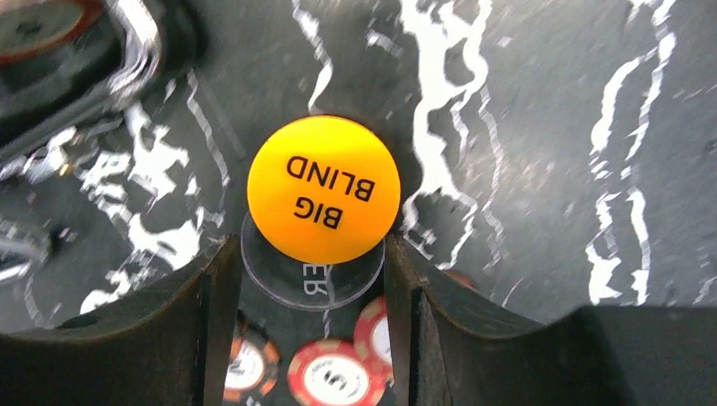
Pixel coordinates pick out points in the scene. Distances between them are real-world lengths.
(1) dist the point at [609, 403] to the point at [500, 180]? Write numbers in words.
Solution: One hundred eleven millimetres
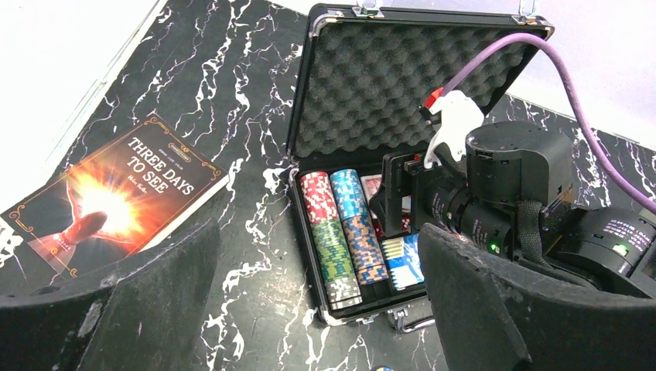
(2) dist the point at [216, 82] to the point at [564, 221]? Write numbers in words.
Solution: Four hundred seventy-seven millimetres
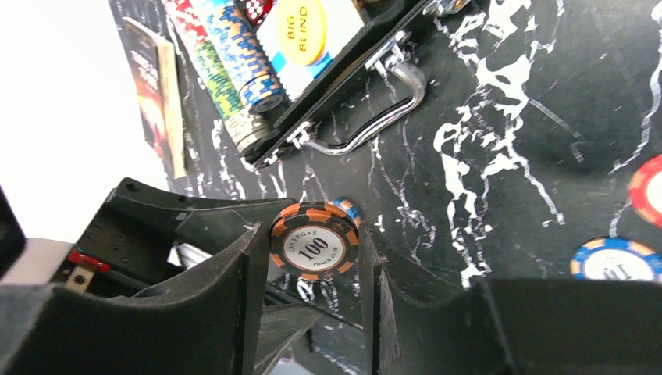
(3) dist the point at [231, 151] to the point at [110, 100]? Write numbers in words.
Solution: Three hundred thirty-five millimetres
